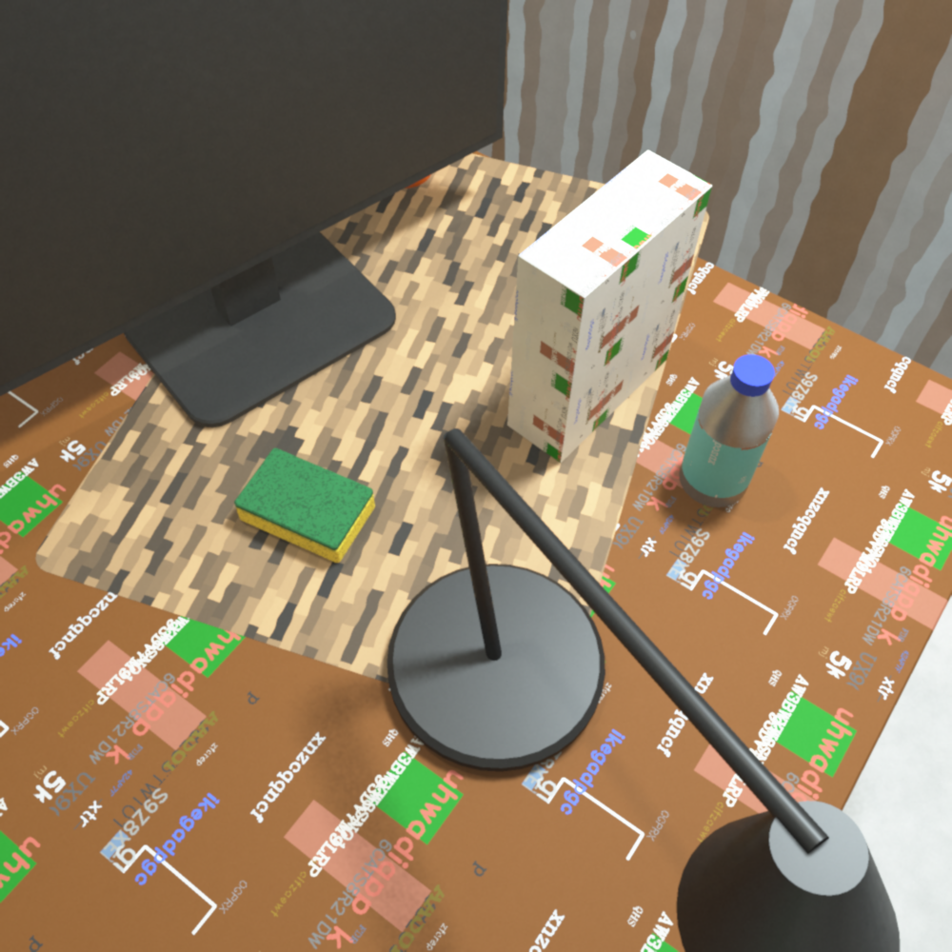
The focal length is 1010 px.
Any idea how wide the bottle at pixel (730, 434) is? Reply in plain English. About 5.8 cm across.
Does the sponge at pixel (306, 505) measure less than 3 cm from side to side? No.
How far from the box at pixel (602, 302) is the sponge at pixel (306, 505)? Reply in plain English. Best guess: 28.7 cm.
